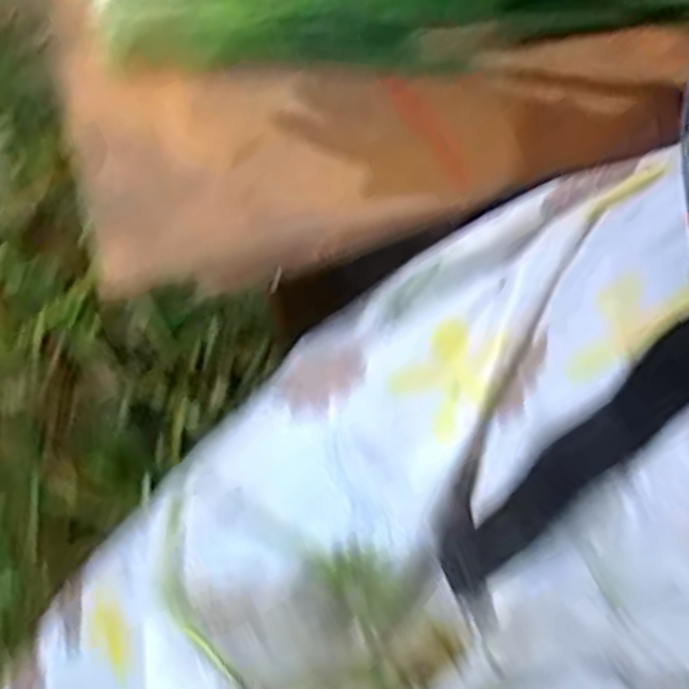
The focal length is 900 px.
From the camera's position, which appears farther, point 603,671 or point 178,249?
point 178,249

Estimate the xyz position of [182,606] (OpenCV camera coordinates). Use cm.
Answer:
(-9.3, 15.0, 52.1)

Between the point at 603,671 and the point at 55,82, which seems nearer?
the point at 603,671

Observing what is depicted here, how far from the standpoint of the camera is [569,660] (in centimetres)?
43.2

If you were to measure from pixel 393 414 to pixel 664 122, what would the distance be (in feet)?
0.822

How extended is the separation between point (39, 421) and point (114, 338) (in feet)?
0.339

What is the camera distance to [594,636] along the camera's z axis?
0.422 meters

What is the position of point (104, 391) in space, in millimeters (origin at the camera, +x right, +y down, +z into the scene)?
(-222, 44, 833)

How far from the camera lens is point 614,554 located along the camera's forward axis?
37.3cm

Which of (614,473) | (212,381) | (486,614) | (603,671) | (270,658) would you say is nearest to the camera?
(614,473)

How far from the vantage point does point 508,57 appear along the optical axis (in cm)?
56.1

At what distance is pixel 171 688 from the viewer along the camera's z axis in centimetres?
51.4

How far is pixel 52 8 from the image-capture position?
44.43 inches

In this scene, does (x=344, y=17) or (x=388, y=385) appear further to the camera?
(x=344, y=17)

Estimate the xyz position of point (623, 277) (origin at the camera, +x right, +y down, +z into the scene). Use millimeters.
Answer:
(115, -28, 369)

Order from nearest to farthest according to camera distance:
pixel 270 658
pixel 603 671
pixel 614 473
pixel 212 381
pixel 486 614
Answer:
pixel 614 473 → pixel 603 671 → pixel 486 614 → pixel 270 658 → pixel 212 381

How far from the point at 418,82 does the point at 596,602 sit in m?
0.327

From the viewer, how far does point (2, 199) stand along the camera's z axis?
86.4 cm

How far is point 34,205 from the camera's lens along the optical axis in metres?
0.883

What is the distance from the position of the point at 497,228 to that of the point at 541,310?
0.083 m

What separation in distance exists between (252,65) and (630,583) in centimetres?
38.1

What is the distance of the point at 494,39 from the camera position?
568 millimetres

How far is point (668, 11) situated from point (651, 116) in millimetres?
82
